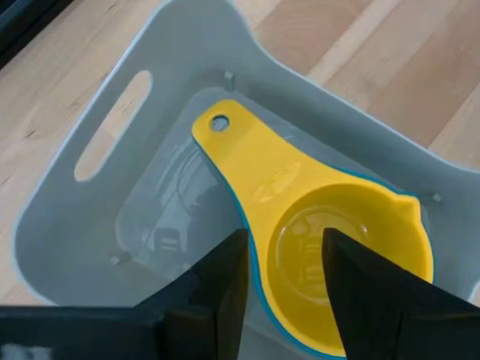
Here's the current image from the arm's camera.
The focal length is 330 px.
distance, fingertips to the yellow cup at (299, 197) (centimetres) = 4.3
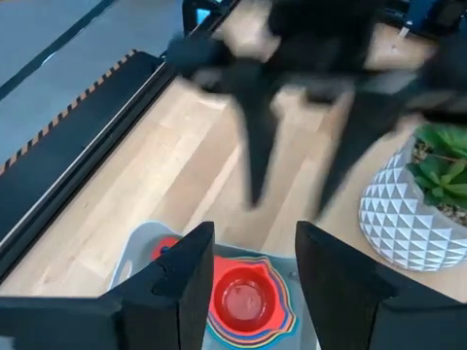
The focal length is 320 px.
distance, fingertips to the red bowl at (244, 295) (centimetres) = 21.3
